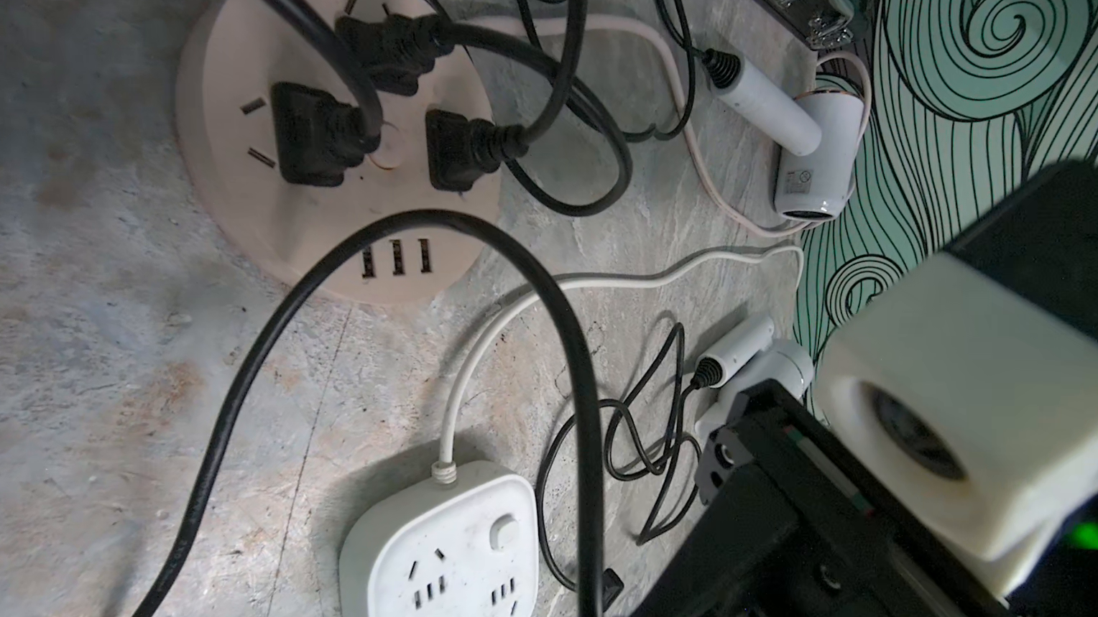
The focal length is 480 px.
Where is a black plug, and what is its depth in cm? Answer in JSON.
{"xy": [325, 143], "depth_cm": 13.8}
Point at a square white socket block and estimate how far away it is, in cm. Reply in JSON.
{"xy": [440, 553], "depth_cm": 22.1}
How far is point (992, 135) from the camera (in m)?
0.558
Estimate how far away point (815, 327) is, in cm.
72.1
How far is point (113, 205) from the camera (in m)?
0.145
